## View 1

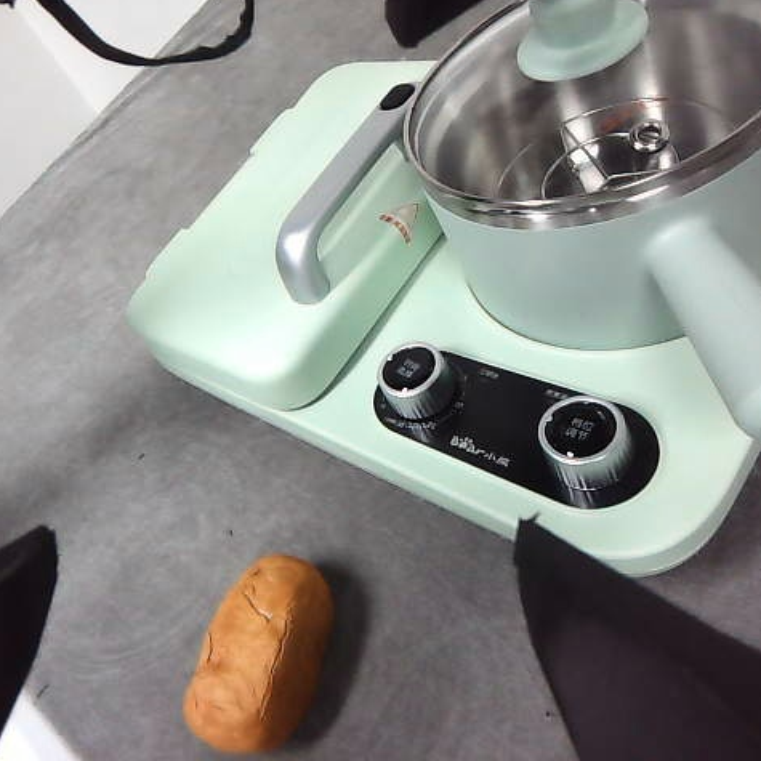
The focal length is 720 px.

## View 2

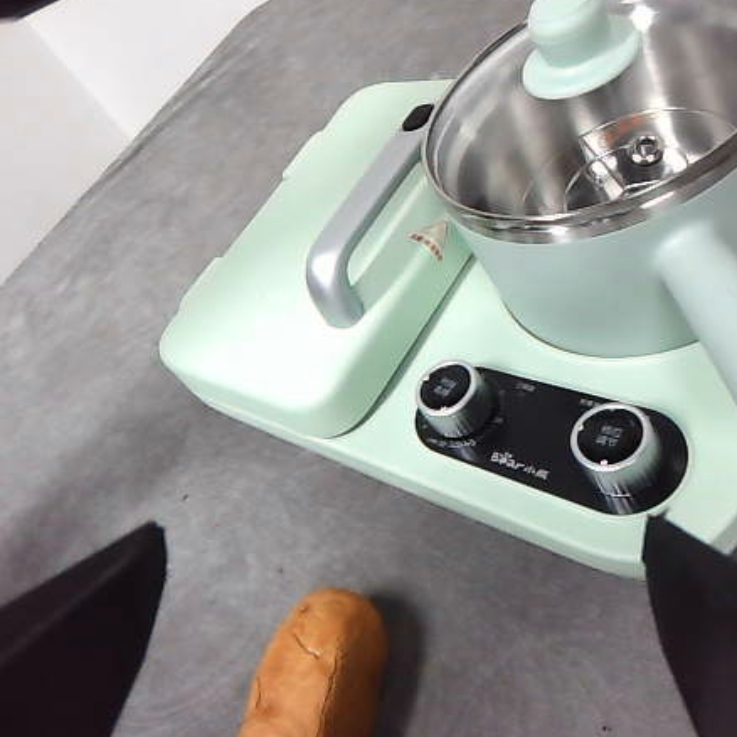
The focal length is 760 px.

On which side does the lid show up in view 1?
right

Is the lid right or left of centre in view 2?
right

